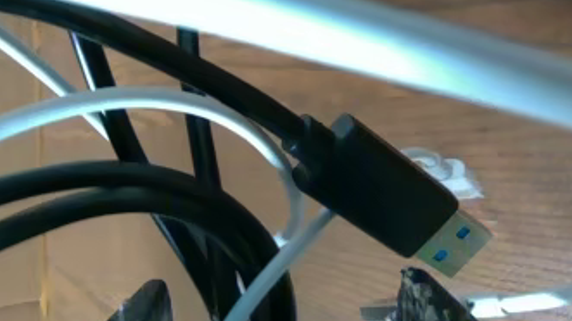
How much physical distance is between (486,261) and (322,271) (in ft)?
0.342

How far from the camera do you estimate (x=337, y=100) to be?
287mm

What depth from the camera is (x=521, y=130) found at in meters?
0.205

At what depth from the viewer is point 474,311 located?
0.225m

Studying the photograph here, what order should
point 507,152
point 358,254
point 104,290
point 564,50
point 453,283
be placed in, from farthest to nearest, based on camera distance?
point 104,290 > point 358,254 > point 453,283 > point 507,152 > point 564,50

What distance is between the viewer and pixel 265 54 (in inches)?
13.35

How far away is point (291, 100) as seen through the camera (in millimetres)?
321

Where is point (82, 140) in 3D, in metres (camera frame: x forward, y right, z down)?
(0.668, -0.246, -0.024)

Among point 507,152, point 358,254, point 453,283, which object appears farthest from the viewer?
point 358,254

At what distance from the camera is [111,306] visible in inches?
24.03

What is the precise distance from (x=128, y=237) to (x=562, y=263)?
439 mm

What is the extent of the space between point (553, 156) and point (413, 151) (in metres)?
0.062

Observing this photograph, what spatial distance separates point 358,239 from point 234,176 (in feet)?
0.401

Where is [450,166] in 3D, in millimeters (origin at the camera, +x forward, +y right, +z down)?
(231, 67, 2)

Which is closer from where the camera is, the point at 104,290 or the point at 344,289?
the point at 344,289

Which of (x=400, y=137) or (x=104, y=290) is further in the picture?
(x=104, y=290)

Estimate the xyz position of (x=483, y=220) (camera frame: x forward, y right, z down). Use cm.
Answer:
(22.1, 7.6, 2.3)

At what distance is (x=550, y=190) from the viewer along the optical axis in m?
0.197

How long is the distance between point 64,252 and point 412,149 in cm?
65.2

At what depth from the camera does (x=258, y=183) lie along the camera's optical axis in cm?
35.3

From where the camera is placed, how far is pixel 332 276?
298mm

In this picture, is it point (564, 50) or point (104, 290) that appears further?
point (104, 290)

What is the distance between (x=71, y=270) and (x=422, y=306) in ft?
2.409
